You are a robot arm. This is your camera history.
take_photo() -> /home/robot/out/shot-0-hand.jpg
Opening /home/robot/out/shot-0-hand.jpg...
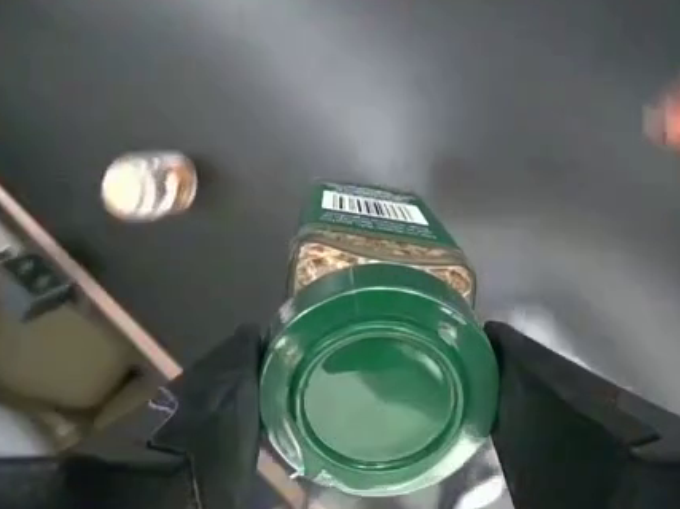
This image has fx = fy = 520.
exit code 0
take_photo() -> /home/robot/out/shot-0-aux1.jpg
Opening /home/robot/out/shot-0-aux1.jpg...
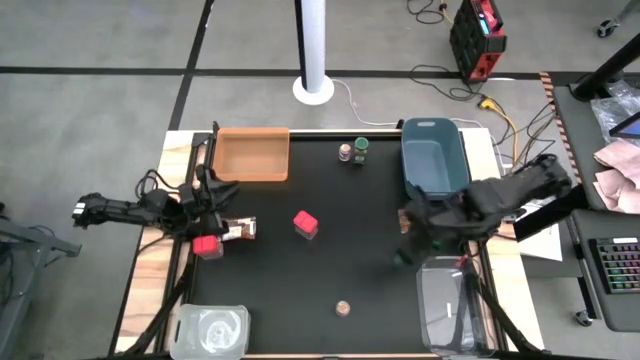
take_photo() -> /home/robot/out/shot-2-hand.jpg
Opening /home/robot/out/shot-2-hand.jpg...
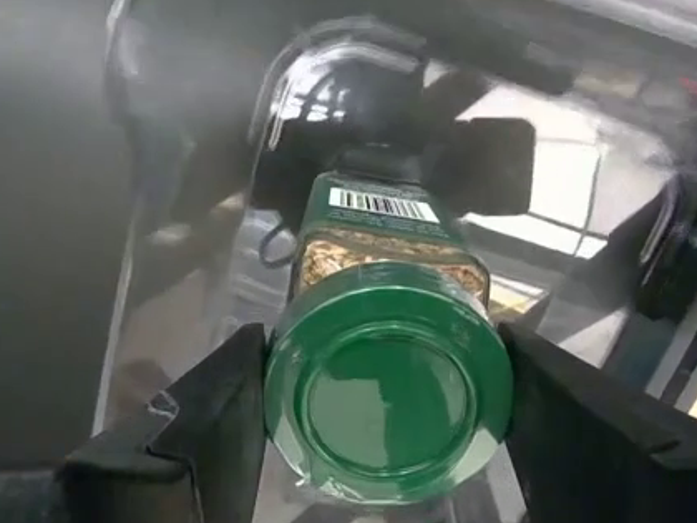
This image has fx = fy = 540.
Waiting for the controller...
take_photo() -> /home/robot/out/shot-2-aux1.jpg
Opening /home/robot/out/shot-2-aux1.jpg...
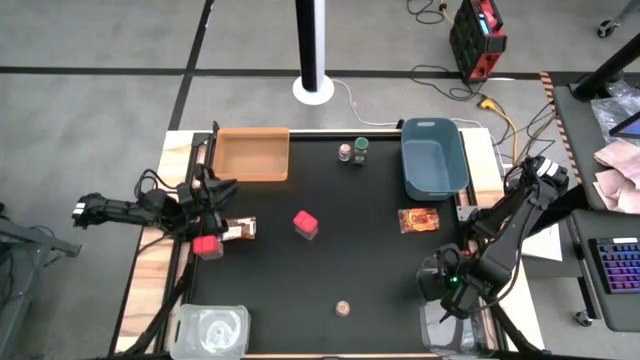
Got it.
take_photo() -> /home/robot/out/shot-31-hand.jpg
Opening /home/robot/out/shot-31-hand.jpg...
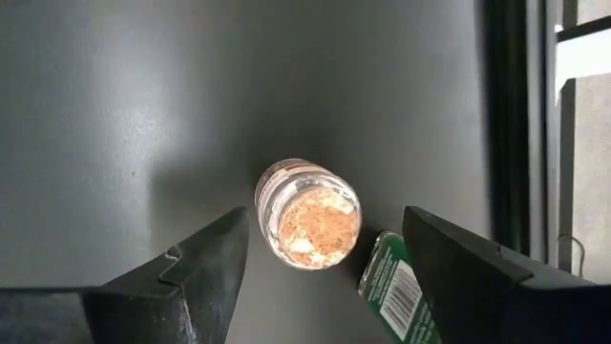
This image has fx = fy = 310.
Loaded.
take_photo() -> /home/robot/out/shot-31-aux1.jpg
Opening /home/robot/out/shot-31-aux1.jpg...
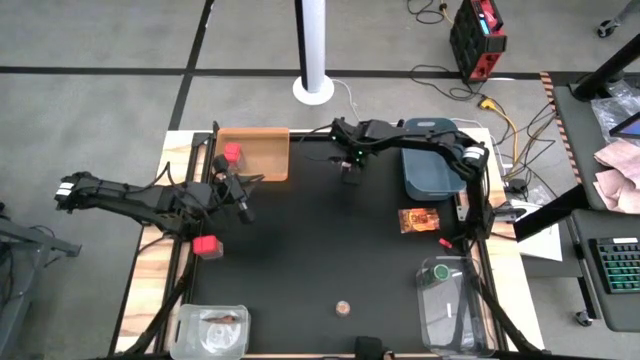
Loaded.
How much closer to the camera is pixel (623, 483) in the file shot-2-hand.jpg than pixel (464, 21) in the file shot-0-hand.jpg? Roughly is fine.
250 mm

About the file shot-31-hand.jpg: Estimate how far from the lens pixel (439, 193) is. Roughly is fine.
200 mm

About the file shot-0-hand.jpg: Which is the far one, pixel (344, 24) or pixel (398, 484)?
pixel (344, 24)

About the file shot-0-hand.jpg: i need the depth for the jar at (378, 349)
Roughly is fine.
92 mm

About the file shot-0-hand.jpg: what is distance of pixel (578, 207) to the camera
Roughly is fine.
319 mm

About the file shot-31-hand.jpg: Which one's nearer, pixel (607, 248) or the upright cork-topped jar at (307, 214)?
the upright cork-topped jar at (307, 214)

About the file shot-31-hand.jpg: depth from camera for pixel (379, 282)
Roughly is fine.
167 mm

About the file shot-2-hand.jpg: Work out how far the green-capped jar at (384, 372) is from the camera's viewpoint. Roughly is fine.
91 mm

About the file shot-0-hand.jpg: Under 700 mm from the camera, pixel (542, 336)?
yep

